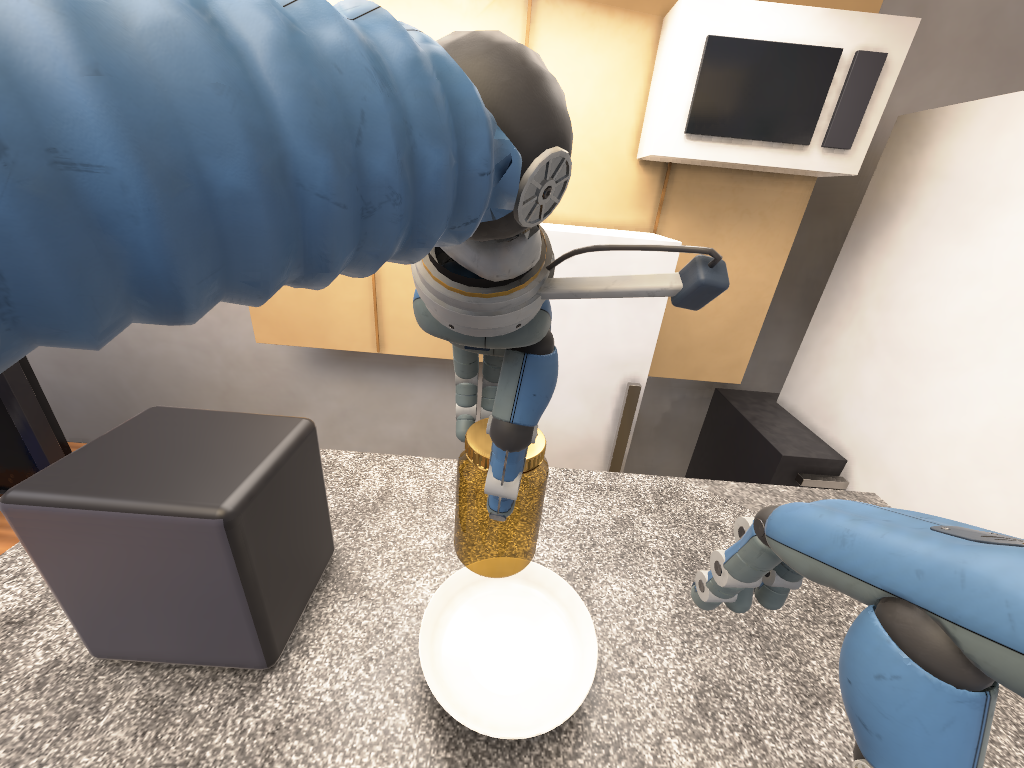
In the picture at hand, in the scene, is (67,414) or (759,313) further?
(67,414)

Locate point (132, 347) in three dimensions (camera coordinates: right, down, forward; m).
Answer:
(-1.940, -0.187, 2.036)

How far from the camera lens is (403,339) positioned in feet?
5.248

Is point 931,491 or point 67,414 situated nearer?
point 931,491

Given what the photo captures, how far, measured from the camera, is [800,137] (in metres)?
1.129

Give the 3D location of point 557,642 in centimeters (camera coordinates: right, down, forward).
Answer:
(7.1, 40.5, 62.4)

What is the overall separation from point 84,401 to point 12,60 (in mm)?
3098

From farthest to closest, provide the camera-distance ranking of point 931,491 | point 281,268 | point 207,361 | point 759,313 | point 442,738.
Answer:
1. point 207,361
2. point 759,313
3. point 931,491
4. point 442,738
5. point 281,268

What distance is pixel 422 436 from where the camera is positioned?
2.241 meters

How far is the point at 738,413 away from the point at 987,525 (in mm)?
749

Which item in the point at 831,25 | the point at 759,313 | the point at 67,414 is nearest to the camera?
the point at 831,25

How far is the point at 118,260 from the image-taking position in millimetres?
82

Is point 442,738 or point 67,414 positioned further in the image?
point 67,414

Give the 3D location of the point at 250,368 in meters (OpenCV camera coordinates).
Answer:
(-1.363, -0.081, 2.076)

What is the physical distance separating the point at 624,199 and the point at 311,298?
120.8cm

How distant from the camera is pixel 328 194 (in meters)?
0.104

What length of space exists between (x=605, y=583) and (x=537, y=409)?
56.9cm

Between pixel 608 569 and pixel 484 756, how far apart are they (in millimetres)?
366

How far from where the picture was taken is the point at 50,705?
511 mm

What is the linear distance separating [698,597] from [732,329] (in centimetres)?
144.5

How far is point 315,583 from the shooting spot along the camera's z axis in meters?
0.668

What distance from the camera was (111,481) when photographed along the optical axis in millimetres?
462

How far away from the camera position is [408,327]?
5.175 ft
